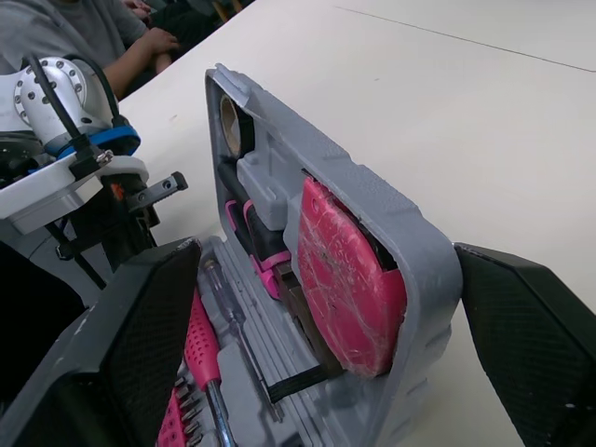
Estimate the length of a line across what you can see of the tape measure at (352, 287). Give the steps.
Actual size ≈ 5.6 cm
Edge pixels: (302, 188), (390, 363)
Size in pixels = sqrt((390 - 302)^2 + (363 - 188)^2) = 196 px
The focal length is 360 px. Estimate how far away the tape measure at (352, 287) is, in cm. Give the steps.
Distance = focal length * actual size / size in pixels = 360 * 5.6 / 196 = 10.3 cm
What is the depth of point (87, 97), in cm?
26.7
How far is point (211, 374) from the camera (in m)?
0.176
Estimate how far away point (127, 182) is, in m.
0.268
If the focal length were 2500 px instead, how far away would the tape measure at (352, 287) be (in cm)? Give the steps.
Distance = focal length * actual size / size in pixels = 2500 * 5.6 / 196 = 71.4 cm
